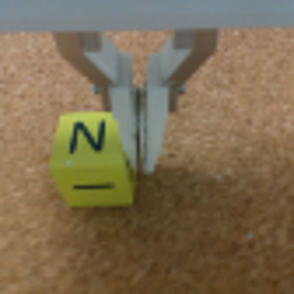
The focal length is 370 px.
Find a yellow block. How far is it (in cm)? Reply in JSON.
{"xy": [89, 166], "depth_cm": 15.6}
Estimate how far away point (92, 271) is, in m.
0.170
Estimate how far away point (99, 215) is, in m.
0.187
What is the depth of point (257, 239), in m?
0.174
